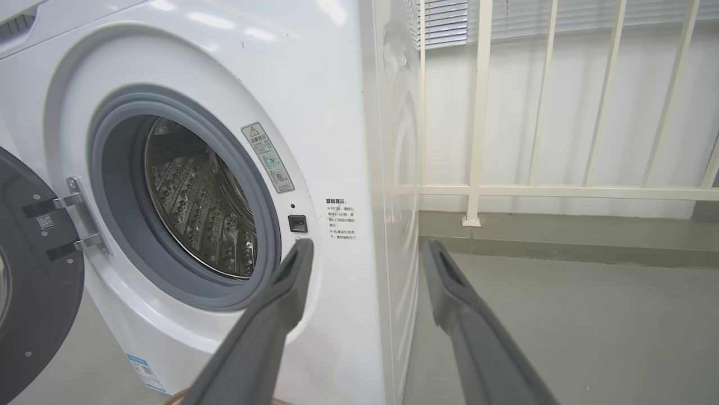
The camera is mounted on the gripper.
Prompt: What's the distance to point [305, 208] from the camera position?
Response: That's 31.1 cm.

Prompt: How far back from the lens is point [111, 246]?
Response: Estimated at 46.0 cm.

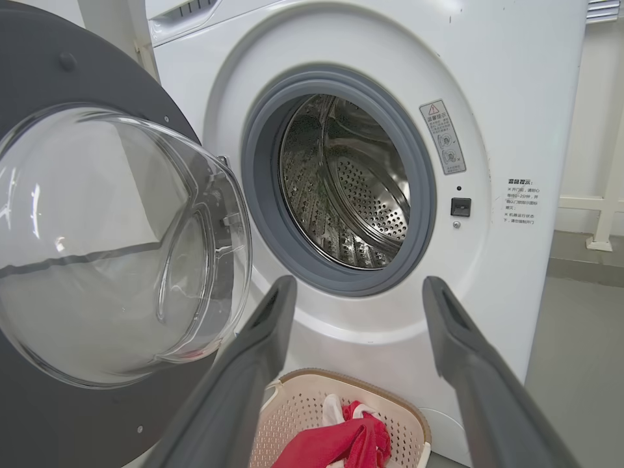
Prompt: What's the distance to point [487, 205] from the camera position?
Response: That's 32.5 cm.

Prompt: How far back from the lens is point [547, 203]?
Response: Estimated at 28.2 cm.

